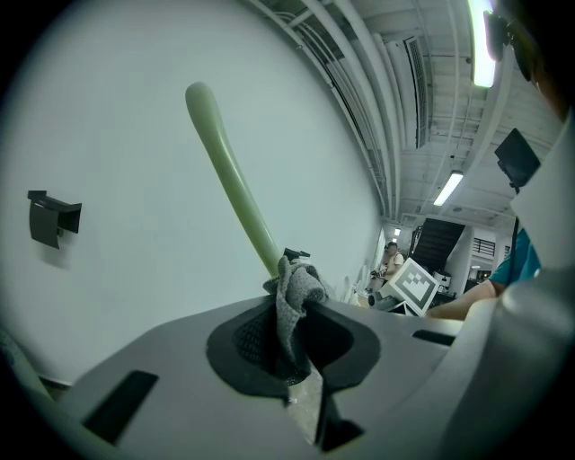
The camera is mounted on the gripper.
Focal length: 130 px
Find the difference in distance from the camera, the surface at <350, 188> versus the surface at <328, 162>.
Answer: roughly 17.9 inches
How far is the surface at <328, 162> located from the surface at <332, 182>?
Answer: roughly 7.5 inches
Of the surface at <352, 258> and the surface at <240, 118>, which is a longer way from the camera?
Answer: the surface at <352, 258>
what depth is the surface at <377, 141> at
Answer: roughly 51.6 inches
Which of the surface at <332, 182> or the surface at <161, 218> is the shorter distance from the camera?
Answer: the surface at <161, 218>
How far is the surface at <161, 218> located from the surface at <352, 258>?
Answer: roughly 92.7 inches
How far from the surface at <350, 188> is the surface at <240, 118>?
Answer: roughly 55.3 inches
